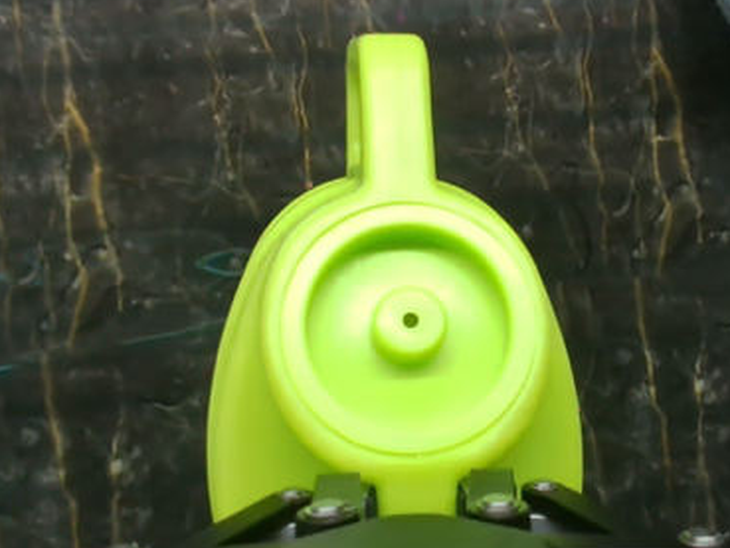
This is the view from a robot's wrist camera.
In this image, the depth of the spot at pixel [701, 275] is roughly 46cm.
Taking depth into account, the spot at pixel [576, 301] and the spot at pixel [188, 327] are 19cm apart.
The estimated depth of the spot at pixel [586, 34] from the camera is 45cm.
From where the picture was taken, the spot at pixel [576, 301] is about 45cm away.
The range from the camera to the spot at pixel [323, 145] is 45cm.
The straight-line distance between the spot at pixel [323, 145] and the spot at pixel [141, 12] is 11cm.
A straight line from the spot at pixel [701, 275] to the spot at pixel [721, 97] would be 9cm long.
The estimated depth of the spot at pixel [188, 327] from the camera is 44cm.
